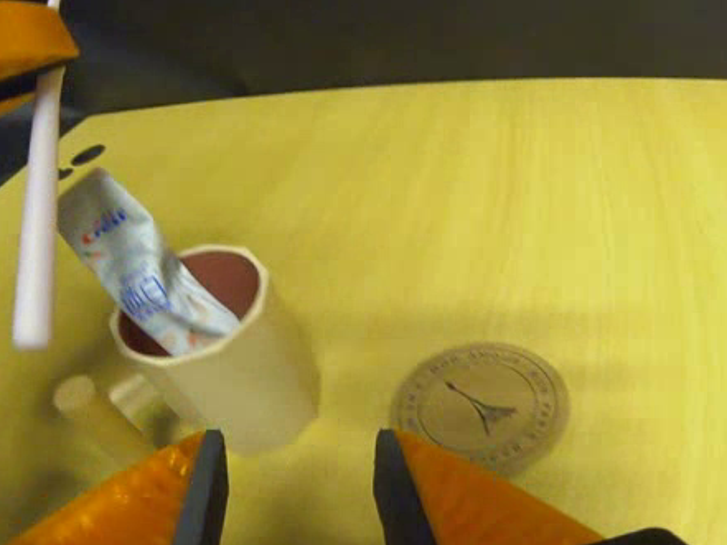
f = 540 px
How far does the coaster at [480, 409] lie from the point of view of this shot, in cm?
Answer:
25.9 centimetres
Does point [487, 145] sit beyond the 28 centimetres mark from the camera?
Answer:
Yep
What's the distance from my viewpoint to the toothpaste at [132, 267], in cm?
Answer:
19.0 centimetres
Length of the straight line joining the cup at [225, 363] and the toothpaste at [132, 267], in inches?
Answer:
2.2 inches
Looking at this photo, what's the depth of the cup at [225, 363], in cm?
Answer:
20.5 centimetres
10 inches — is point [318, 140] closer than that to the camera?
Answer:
Nope
